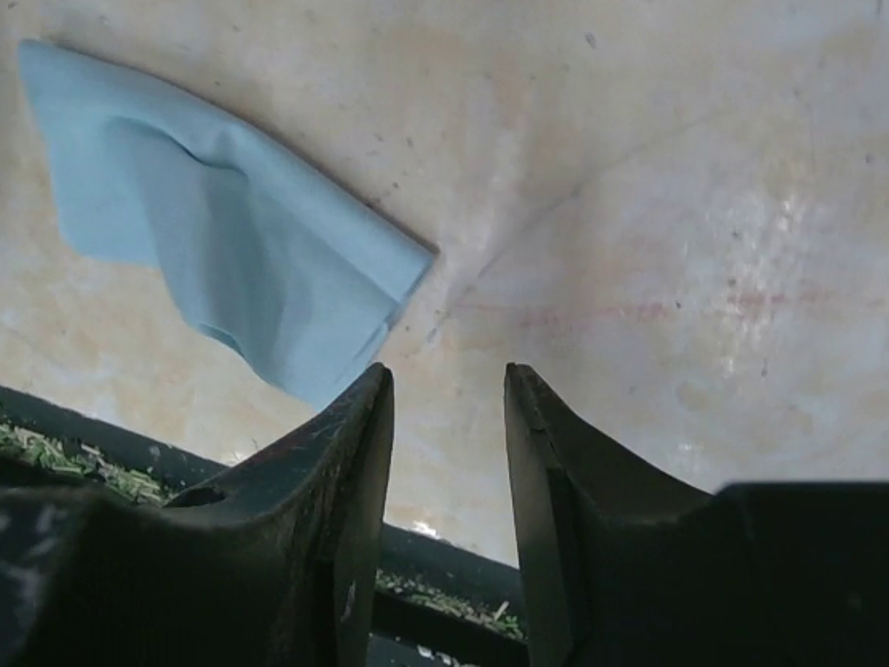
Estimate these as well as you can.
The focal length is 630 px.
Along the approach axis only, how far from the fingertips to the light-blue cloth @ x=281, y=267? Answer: 46 millimeters
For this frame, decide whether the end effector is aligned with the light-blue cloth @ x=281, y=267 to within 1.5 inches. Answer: no
